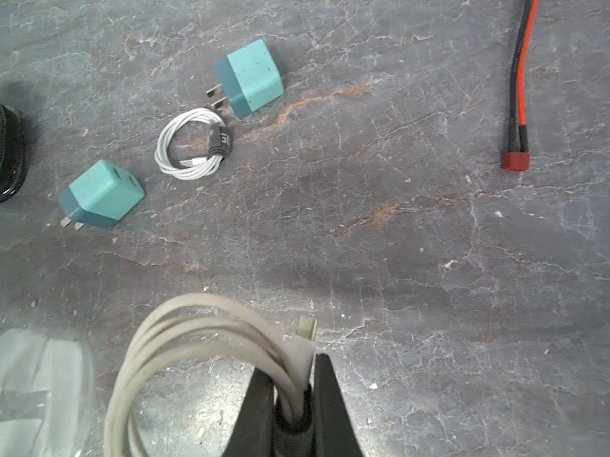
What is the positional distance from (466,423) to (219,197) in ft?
0.758

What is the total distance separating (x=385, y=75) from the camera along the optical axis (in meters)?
0.231

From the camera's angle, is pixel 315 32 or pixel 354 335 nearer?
pixel 354 335

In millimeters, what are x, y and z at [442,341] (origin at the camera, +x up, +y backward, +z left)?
(-71, -196, -92)

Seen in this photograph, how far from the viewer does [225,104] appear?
0.243 m

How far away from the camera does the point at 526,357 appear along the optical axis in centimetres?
19.0

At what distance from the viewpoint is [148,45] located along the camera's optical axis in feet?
0.875

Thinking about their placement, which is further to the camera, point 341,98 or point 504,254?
point 341,98

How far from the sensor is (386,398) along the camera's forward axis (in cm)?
19.5

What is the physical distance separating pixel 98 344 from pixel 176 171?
6.04 inches

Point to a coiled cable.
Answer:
[161, 340]

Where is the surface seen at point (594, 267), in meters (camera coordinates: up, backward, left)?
(-0.024, -0.193, -0.185)

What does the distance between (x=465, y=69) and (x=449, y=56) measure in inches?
0.62

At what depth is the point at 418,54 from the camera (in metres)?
0.230

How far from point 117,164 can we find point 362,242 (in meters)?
0.233

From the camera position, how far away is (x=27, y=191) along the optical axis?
258 millimetres

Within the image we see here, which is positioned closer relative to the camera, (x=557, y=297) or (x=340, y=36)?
(x=557, y=297)

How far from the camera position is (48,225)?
0.249m
